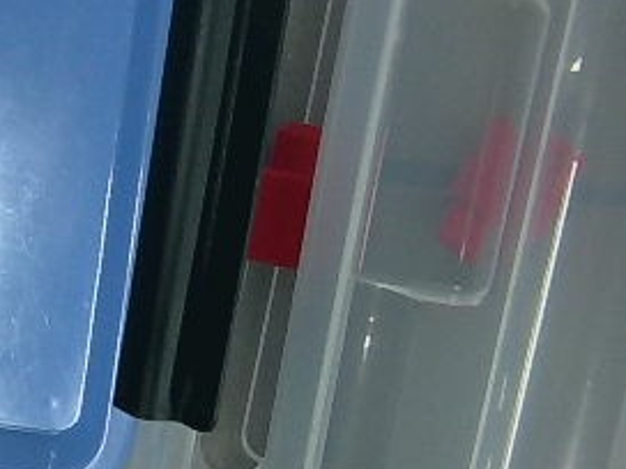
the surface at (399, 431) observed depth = 477 mm.
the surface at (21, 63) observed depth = 439 mm.
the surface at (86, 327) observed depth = 455 mm.
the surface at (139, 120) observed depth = 447 mm.
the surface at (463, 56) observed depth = 460 mm.
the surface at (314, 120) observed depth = 454 mm.
